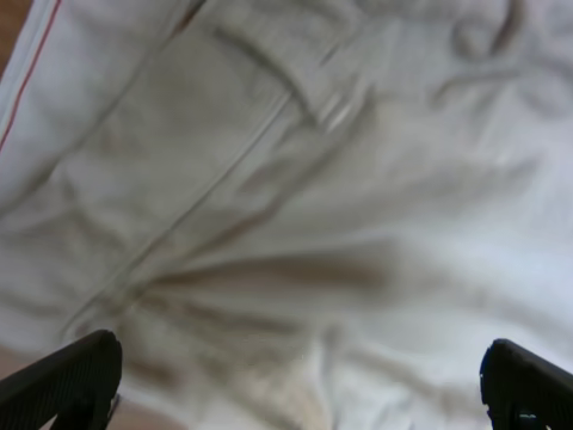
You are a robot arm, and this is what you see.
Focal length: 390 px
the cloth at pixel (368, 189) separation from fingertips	7.8 centimeters
